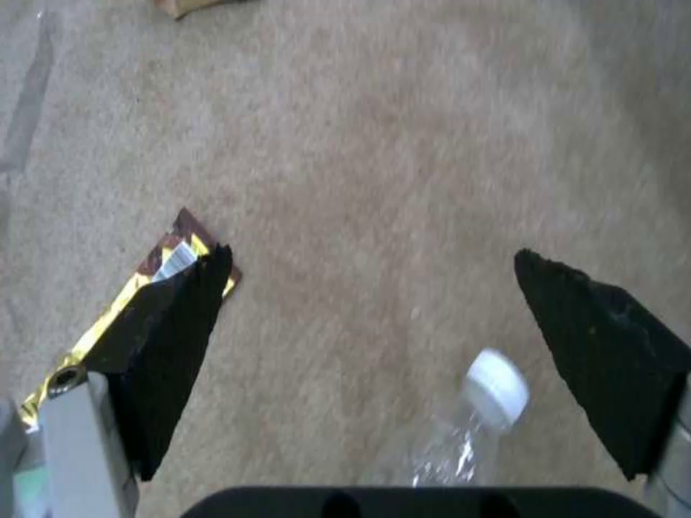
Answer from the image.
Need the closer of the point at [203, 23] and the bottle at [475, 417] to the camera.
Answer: the bottle at [475, 417]
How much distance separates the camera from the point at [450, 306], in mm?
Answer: approximately 248 mm
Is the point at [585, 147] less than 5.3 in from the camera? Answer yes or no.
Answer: no
